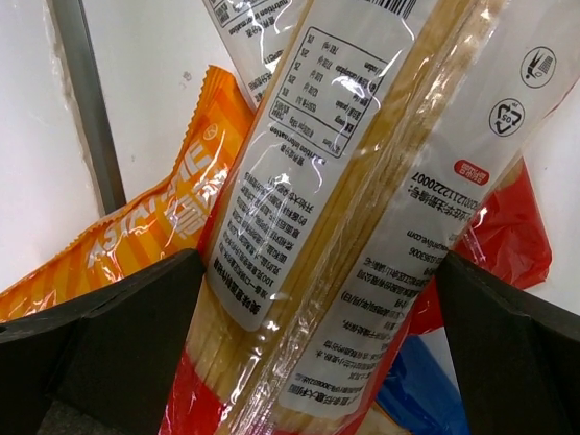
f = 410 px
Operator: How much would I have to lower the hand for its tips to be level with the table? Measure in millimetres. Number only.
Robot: 37
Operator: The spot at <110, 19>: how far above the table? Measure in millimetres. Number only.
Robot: 0
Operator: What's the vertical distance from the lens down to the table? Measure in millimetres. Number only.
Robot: 168
